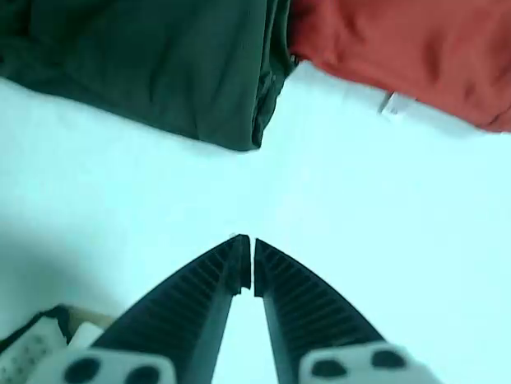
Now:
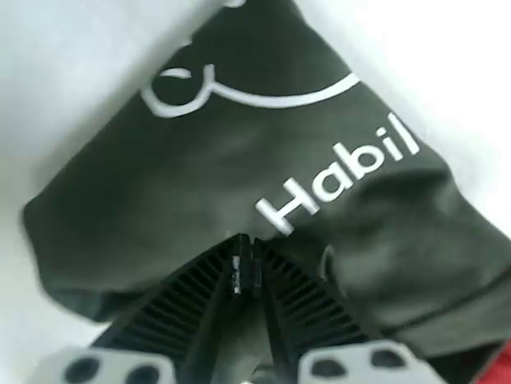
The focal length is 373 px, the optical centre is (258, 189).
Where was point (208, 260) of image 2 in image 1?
on the gripper
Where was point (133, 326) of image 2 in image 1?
on the gripper
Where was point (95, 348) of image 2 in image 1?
on the gripper
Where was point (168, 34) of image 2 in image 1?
out of view
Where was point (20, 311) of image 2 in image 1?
out of view
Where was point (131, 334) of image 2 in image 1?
on the gripper
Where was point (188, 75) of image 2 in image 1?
out of view
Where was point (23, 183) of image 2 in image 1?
out of view
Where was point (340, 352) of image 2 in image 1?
on the gripper
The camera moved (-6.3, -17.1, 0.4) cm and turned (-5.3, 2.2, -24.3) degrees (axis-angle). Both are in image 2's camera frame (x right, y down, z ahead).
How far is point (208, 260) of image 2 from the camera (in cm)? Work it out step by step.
In image 1: it moves with the camera, so can't triangulate
Depth by eye: about 11.6 cm
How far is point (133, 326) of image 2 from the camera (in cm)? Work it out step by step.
In image 1: it moves with the camera, so can't triangulate
Depth by eye: about 8.8 cm
